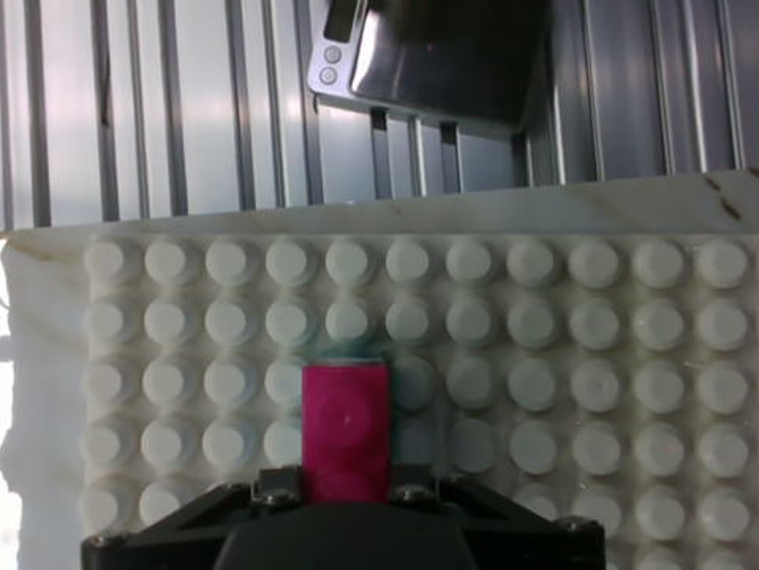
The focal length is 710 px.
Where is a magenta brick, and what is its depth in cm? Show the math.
Position in the image: (343, 388)
Edge pixels: (302, 433), (388, 433)
Size in pixels = 388 − 302 = 86 px
Physical size ≈ 2.8 cm
Distance = focal length × physical size ÷ size in pixels = 710 × 2.8 ÷ 86 = 23.1 cm
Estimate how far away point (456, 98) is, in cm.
40.2
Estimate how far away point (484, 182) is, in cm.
41.5
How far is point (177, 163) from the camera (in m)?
0.42
